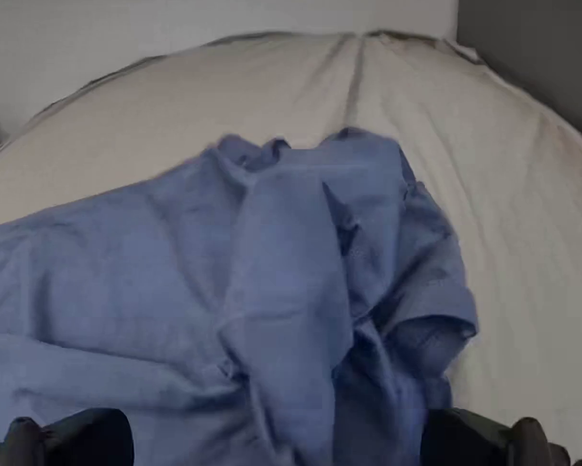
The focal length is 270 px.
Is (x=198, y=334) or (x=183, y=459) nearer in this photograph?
(x=183, y=459)

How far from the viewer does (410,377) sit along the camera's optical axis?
0.099 metres

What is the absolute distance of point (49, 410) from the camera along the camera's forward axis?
100 mm

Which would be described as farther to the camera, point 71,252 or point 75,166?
point 75,166

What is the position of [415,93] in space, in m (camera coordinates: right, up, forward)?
(0.194, 0.227, 0.373)

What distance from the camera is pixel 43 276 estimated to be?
177 mm

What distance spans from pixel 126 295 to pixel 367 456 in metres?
0.170

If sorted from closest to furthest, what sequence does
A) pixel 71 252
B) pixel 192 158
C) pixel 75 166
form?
pixel 71 252 < pixel 192 158 < pixel 75 166

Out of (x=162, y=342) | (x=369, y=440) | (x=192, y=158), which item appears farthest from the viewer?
(x=192, y=158)

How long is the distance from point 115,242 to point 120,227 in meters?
0.017

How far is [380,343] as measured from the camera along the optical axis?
10.2cm

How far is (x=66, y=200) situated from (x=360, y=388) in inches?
14.32

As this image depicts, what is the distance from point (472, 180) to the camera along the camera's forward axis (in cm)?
22.7

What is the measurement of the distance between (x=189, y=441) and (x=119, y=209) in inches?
8.14

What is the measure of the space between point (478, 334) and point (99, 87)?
3.850 feet

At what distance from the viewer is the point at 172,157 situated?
27.9cm

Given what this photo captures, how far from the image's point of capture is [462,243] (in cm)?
17.7

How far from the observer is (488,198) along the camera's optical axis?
0.211 metres

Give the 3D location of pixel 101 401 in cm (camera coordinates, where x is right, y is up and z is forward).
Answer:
(-10.8, -9.0, 10.7)

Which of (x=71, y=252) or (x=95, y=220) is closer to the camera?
(x=71, y=252)

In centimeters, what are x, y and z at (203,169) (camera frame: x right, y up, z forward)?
(-6.3, 4.8, 19.2)

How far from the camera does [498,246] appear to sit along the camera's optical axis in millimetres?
174

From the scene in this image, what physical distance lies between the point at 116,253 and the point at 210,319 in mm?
108
